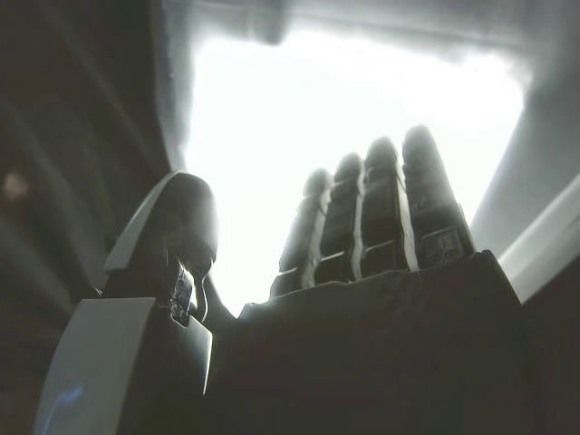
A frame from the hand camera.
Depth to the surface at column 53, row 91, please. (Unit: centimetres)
about 46.9 cm
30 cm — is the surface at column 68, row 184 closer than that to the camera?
no
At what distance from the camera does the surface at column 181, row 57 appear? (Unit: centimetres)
about 44.4 cm
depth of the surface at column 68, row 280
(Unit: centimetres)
about 64.6 cm
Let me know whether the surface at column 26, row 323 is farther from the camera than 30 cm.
yes
